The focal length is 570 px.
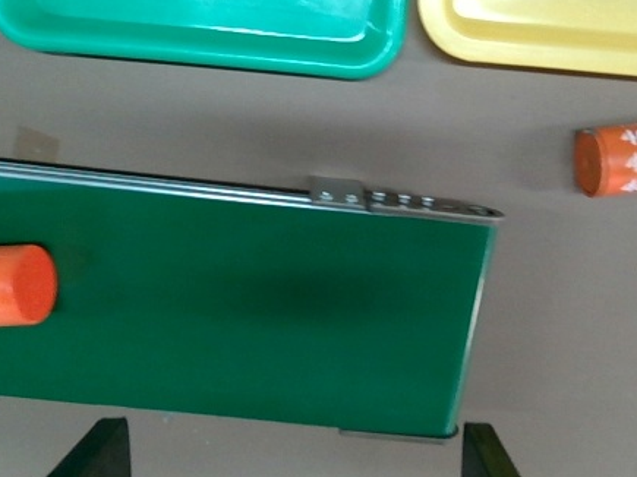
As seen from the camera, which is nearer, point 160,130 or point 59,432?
point 160,130

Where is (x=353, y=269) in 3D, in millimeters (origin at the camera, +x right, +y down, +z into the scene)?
(21, 19, 340)

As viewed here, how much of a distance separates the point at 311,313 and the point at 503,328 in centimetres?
16.5

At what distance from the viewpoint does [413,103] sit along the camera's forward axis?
37.4cm

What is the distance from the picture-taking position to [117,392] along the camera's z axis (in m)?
0.37

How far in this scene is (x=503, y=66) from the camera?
36.4 centimetres

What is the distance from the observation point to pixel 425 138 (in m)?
0.38

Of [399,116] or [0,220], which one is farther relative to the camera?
[399,116]

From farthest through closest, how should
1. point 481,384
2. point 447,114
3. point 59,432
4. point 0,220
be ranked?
point 59,432 → point 481,384 → point 447,114 → point 0,220

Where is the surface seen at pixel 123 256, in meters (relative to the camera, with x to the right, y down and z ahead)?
(-0.116, 0.011, 0.342)

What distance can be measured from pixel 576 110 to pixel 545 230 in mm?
86

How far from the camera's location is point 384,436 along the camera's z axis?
0.38 metres

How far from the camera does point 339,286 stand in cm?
34.3

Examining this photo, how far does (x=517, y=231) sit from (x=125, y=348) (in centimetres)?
27.7

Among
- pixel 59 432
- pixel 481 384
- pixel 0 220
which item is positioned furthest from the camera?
pixel 59 432

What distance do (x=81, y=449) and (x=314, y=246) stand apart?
0.701 feet

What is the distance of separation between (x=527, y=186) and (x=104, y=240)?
11.01 inches

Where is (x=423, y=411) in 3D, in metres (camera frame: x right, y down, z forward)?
(0.070, 0.115, 0.374)

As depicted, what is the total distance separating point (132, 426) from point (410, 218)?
0.977 feet

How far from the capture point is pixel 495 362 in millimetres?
436

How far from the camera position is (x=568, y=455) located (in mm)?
462

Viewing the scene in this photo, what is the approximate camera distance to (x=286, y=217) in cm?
32.9

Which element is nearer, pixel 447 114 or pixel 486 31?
pixel 486 31
